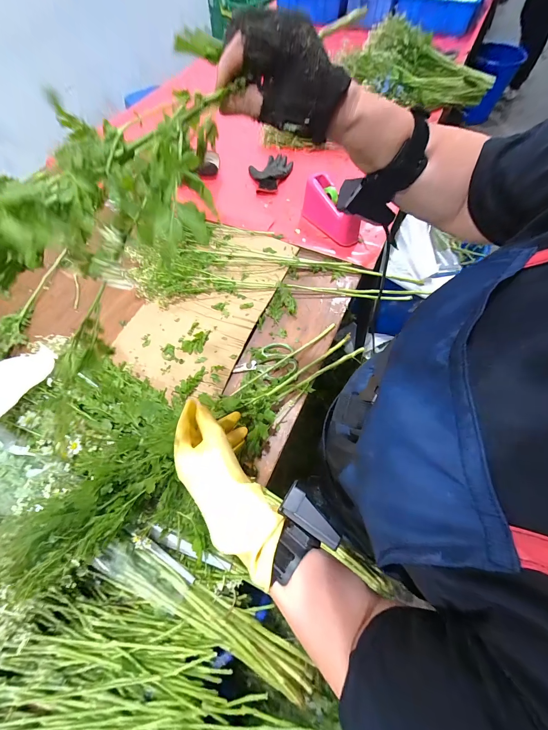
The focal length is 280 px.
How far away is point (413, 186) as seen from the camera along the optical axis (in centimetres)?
31.9

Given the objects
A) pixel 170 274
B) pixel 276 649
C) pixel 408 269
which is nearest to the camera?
pixel 276 649

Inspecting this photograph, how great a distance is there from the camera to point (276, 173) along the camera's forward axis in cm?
96.3

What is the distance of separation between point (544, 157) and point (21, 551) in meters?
0.683

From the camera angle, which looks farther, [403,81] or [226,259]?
[403,81]

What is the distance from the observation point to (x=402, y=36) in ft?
4.116

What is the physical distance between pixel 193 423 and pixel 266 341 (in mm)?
328

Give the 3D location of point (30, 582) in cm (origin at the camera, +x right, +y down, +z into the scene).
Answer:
(-29.3, 26.2, 33.7)

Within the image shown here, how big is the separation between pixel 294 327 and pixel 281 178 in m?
0.603

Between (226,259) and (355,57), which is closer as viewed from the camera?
(226,259)

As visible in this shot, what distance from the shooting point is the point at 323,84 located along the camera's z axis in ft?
0.768

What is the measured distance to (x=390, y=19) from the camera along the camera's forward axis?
122.8 cm

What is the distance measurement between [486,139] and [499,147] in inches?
1.02

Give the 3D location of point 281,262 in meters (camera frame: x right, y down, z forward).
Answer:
(0.021, -0.285, 0.780)

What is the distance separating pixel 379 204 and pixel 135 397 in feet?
1.725

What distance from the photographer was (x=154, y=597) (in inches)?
16.58

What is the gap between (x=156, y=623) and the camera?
431 mm

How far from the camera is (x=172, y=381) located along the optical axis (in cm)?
63.7

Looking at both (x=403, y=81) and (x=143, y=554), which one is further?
(x=403, y=81)

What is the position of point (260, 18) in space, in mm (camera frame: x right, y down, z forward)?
(-11, -273, 220)

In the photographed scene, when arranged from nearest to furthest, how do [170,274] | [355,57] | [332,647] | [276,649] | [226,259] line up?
[332,647], [276,649], [170,274], [226,259], [355,57]

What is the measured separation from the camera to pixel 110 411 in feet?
1.629

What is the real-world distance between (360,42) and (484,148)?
1542mm
